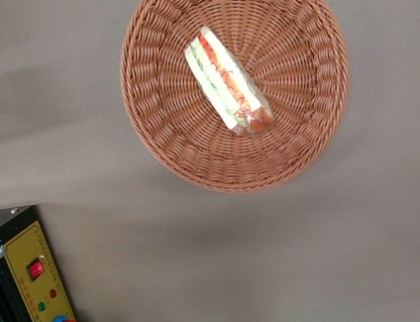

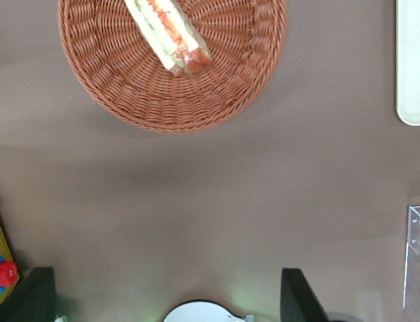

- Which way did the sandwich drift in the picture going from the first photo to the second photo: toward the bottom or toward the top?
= toward the top
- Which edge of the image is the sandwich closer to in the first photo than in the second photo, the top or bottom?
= bottom
